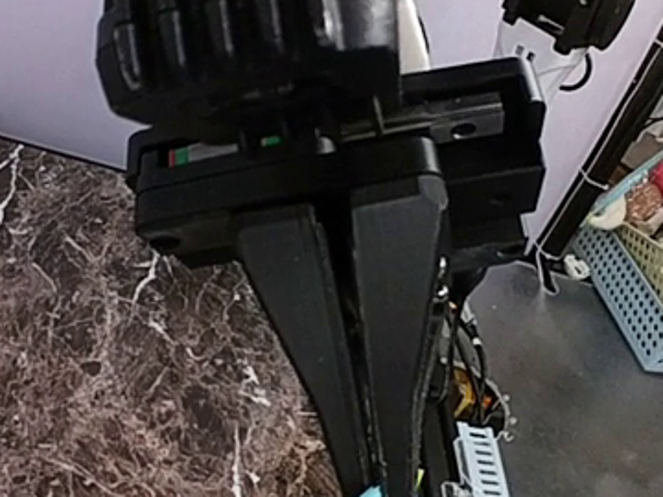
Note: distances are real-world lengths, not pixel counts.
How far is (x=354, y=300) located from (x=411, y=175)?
0.032m

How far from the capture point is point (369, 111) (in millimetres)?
141

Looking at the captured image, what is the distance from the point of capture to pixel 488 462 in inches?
21.34

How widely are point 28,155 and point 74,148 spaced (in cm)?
9.4

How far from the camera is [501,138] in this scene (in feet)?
0.500

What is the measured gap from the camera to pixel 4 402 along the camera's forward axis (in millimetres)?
411

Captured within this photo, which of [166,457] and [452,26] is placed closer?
[166,457]

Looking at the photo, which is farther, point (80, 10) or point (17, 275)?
point (80, 10)

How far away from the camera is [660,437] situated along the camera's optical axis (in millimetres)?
662

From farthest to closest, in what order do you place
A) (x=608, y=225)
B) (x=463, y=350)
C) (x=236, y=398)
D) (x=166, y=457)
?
(x=608, y=225)
(x=463, y=350)
(x=236, y=398)
(x=166, y=457)

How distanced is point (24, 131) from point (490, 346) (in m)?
0.620

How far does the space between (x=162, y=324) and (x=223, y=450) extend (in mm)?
133

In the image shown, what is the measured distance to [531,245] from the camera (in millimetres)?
870

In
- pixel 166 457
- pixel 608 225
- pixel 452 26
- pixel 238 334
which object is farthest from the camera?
pixel 608 225

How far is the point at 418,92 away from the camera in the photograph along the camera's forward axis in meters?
0.142

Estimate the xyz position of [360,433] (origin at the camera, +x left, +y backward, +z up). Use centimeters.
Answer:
(-0.6, -13.2, -4.0)

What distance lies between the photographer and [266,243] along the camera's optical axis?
0.136 meters

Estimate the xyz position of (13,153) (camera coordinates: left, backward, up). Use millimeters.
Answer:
(356, -644, 106)

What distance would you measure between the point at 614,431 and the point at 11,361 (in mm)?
609

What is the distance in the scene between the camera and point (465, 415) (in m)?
0.580

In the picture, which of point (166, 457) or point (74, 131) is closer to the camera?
point (166, 457)

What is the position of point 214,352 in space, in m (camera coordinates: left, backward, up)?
(0.100, -0.533, -0.090)

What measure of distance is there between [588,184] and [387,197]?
745mm
